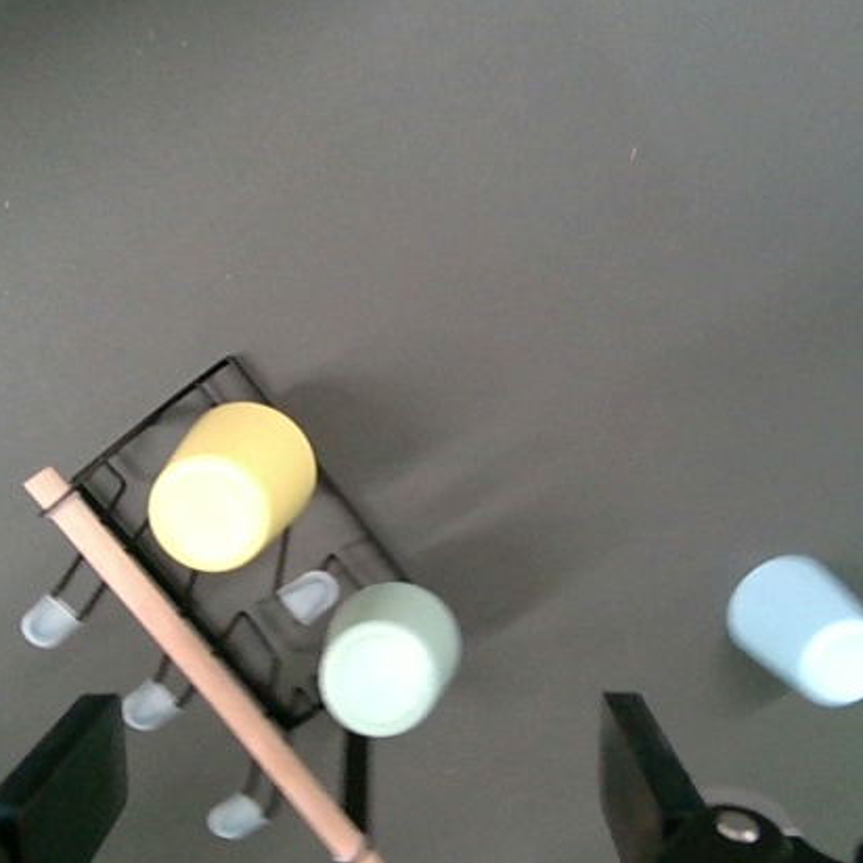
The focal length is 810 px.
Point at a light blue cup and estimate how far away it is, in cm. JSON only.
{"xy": [811, 633], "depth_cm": 48.8}
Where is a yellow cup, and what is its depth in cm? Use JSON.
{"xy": [231, 484], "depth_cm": 36.8}
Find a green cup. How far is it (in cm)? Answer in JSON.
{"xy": [388, 656], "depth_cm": 38.8}
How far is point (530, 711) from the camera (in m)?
0.577
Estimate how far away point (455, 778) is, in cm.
58.4
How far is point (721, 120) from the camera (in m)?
0.497
